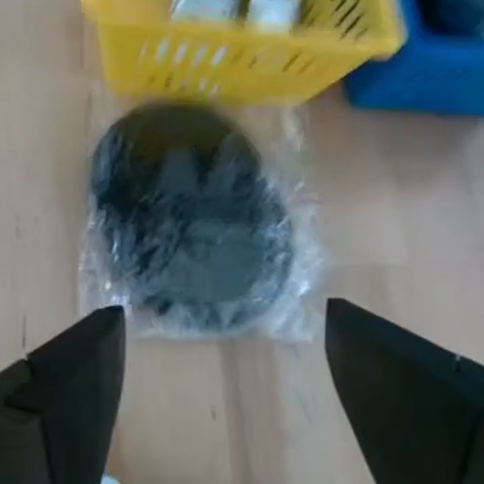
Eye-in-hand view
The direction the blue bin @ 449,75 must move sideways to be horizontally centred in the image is left.
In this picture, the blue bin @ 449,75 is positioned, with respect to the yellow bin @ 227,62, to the right.
